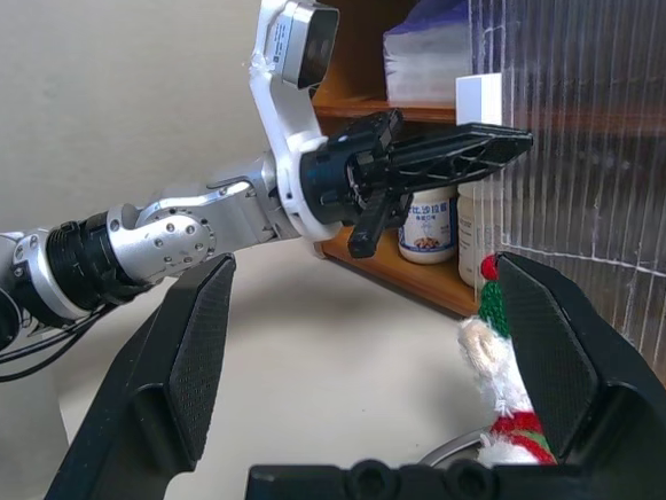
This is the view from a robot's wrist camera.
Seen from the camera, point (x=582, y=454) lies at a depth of 7.4 centimeters.
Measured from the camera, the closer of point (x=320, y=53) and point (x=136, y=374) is point (x=136, y=374).
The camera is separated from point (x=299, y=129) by 25.6 centimeters.
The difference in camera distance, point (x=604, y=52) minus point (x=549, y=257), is -6.5 centimeters.
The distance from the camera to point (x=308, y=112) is 25.9 centimeters.
